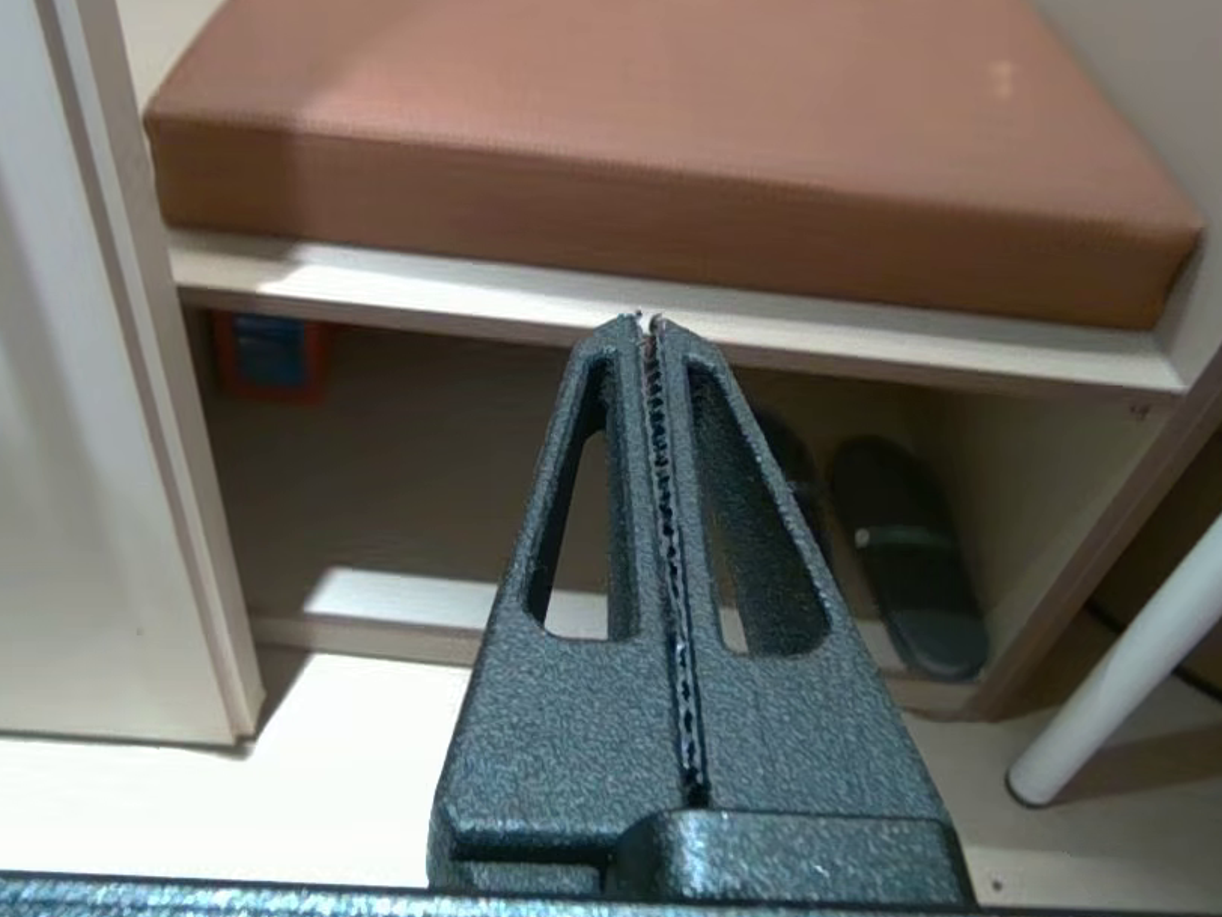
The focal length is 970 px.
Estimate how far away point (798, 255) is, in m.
0.632
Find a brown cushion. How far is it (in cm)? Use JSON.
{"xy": [488, 86], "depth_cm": 63.9}
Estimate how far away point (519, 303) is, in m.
0.628
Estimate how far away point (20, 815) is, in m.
0.774
